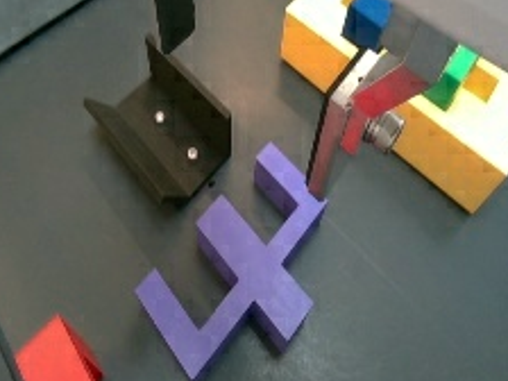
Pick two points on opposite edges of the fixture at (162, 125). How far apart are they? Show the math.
Real span ≈ 12.0 cm
Edges: (130, 94), (212, 175)
Apparent span = √((212 - 130)² + (175 - 94)²) = 115 px
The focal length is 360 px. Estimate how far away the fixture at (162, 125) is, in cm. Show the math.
Distance from the camera = focal length · real span / apparent span = 360 · 12.0 / 115 = 37.6 cm
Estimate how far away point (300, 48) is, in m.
0.39
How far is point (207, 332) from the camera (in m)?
0.26
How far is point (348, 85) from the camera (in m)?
0.11
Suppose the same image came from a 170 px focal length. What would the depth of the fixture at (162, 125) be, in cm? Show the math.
Distance from the camera = focal length · real span / apparent span = 170 · 12.0 / 115 = 17.7 cm
